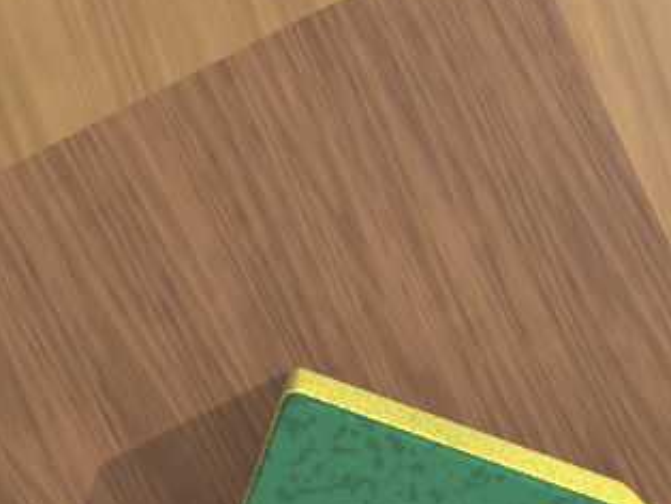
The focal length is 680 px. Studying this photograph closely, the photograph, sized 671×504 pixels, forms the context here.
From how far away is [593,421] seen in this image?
21.8 cm

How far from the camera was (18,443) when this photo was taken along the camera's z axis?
0.217 meters

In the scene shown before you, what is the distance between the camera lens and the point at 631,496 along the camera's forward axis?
0.204 metres

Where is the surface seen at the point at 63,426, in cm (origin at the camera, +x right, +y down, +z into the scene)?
(-8.7, 5.6, 21.6)

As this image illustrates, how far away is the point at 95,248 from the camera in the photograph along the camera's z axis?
0.698 ft

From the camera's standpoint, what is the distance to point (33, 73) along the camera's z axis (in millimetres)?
210

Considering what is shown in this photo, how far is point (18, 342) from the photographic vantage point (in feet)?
0.704

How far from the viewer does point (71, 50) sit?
0.209m

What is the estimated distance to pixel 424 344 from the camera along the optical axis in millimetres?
215

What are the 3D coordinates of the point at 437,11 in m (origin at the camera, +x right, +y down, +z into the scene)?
(0.031, -0.075, 0.209)

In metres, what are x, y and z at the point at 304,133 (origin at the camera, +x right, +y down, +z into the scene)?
(-0.010, -0.037, 0.211)

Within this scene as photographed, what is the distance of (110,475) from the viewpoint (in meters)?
0.218
